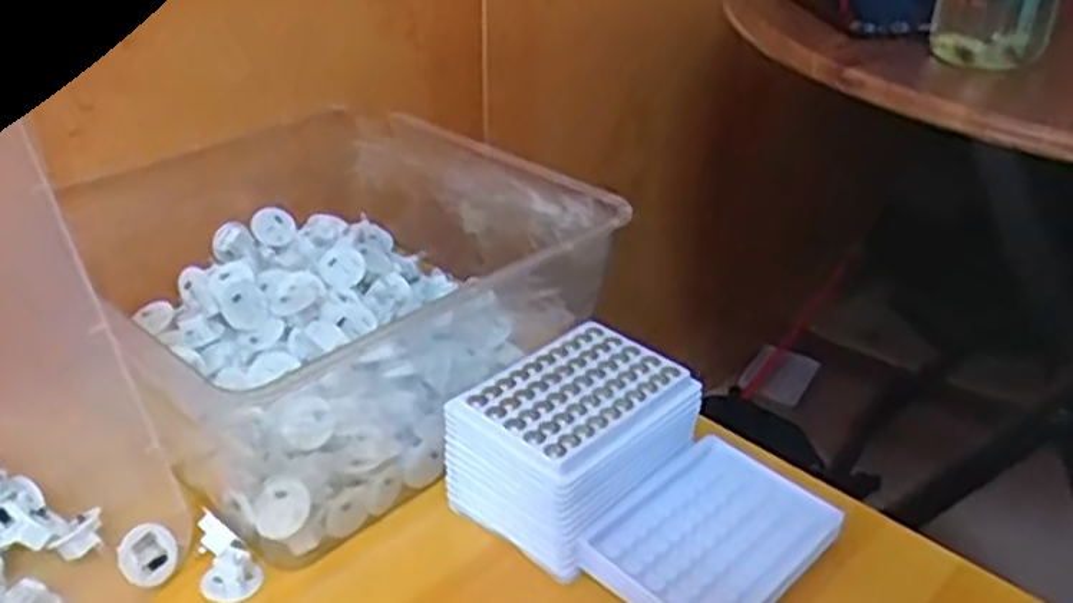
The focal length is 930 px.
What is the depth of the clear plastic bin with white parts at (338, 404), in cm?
64.4
